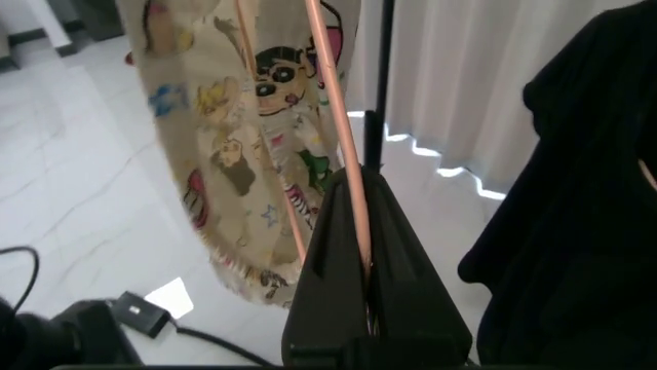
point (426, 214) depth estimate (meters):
1.45
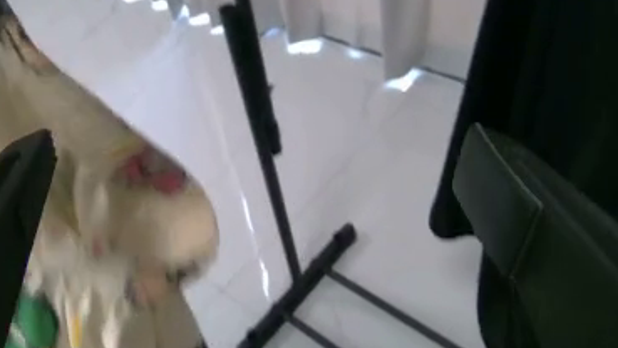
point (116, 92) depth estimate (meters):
1.79
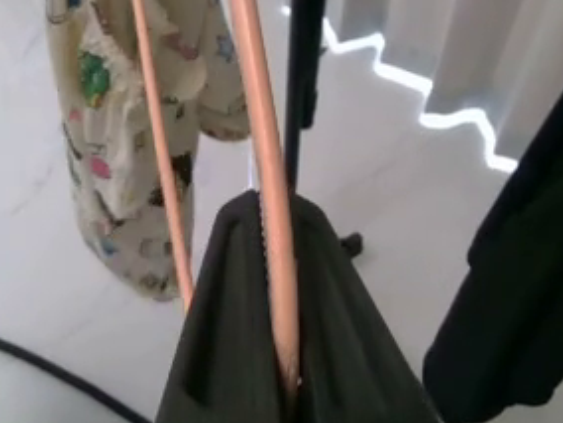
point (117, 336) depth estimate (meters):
1.26
